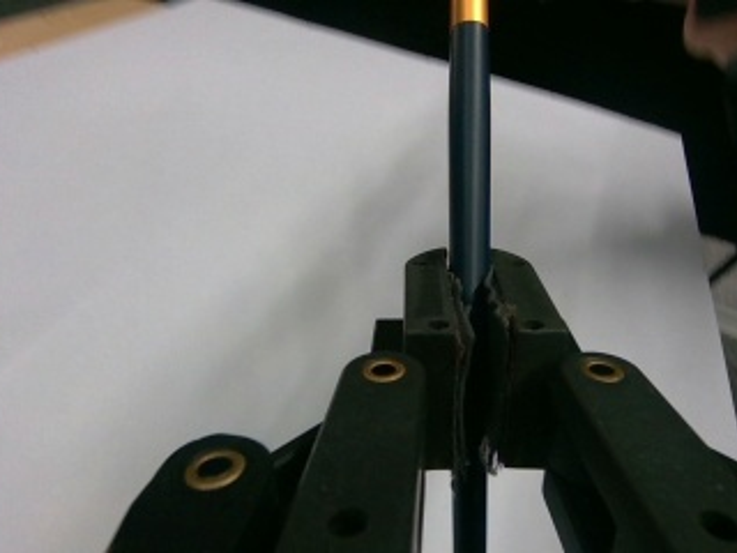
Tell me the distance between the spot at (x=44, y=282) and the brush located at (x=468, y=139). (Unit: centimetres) I'd say 22.0 cm.
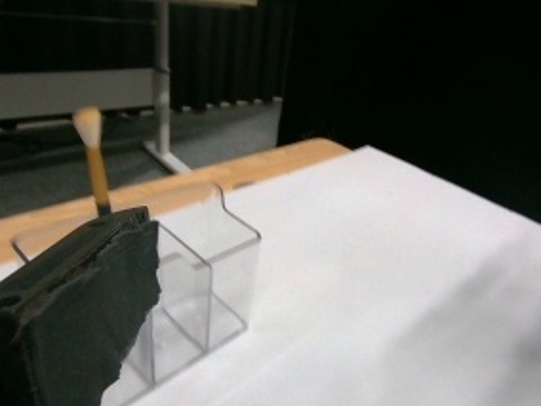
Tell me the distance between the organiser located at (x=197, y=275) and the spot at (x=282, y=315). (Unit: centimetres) I'd say 11.4 cm.
